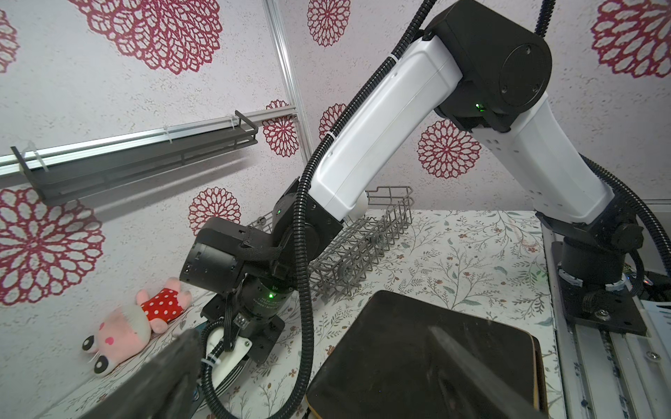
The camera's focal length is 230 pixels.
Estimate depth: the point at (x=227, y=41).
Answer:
approx. 75.2 cm
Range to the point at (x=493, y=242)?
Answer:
approx. 53.5 cm
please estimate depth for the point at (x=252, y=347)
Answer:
approx. 30.3 cm
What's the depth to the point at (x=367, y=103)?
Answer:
approx. 23.8 cm
